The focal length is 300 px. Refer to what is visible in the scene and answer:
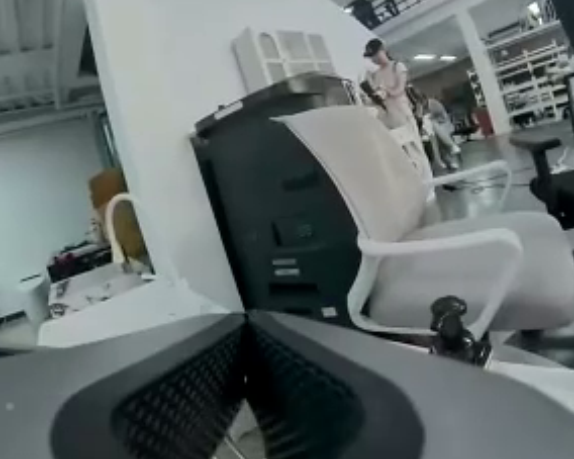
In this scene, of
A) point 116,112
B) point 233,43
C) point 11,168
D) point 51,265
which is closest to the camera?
point 116,112

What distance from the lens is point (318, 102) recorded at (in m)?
0.889

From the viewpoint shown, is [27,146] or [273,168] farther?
[27,146]

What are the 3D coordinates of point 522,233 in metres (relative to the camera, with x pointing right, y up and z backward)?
(0.573, -0.032, -0.673)

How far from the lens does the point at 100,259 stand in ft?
5.861

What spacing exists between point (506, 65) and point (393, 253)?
5.132 meters

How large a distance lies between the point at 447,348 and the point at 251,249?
0.885m

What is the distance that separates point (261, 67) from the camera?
215.2 cm

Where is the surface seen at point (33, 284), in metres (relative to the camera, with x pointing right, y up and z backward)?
(-3.137, -0.843, -3.126)

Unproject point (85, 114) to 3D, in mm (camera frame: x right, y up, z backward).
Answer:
(-2773, 1510, -3423)

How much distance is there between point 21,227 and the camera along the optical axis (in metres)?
3.138

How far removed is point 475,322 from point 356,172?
391 mm

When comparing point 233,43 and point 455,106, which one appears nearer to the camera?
point 233,43

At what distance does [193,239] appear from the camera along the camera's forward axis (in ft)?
3.623

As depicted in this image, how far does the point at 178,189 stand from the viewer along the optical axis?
1.063 metres

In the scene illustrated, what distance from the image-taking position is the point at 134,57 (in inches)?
36.21

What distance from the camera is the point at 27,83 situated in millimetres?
2481

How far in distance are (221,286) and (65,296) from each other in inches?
27.85

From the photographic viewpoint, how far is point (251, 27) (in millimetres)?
2106

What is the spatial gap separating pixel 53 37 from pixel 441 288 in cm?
340.5

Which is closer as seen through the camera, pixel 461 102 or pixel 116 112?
pixel 116 112

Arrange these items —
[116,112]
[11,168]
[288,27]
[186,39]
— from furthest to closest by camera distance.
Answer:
1. [11,168]
2. [288,27]
3. [186,39]
4. [116,112]

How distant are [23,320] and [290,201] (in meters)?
4.229
